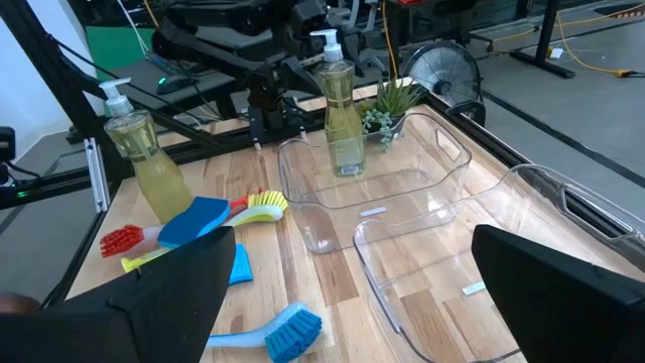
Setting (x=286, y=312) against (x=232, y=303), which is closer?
(x=286, y=312)

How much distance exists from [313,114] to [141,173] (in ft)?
1.366

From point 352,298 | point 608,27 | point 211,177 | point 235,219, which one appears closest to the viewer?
point 352,298

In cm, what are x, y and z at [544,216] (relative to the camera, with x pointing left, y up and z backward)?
(-30.6, -4.9, -46.0)

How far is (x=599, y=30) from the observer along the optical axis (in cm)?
333.0

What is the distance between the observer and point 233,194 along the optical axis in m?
0.612

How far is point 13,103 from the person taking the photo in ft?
9.546

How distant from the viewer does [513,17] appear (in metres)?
3.797

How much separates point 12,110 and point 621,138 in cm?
471.0

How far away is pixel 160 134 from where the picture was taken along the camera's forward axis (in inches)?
34.33

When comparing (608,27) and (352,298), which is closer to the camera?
(352,298)

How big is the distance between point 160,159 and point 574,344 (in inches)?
21.14

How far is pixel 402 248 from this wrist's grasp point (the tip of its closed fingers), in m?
0.363

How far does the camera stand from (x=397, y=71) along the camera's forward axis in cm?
250.0

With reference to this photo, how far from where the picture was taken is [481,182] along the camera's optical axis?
1.773ft

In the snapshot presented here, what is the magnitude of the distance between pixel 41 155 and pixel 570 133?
414.9 centimetres

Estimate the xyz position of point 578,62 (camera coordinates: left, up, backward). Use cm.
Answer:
(-218.8, 105.2, -283.6)

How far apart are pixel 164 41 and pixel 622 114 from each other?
269.3 centimetres

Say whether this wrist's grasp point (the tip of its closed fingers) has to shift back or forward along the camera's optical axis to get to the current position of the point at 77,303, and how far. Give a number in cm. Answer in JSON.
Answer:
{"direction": "back", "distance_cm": 5.0}

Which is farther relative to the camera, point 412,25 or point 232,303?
point 412,25

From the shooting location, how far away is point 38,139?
10.230 feet

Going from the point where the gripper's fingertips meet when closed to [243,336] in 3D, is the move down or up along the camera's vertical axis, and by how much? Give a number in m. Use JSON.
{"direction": "down", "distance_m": 0.151}

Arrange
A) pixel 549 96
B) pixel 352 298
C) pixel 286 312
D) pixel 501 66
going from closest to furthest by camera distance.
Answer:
pixel 286 312 < pixel 352 298 < pixel 549 96 < pixel 501 66

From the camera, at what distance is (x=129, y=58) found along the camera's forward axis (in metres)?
2.879

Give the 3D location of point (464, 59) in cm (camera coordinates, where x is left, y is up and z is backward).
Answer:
(-84.4, 76.4, -203.6)

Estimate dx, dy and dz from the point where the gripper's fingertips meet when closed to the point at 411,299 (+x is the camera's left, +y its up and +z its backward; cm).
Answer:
(-8.8, -12.3, -28.1)

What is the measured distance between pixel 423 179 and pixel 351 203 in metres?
0.134
